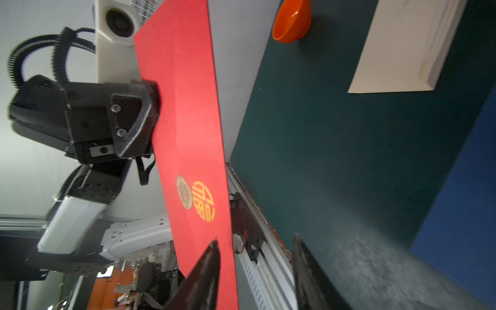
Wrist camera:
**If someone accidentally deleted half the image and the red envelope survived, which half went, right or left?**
right

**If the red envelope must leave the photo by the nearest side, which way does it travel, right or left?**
left

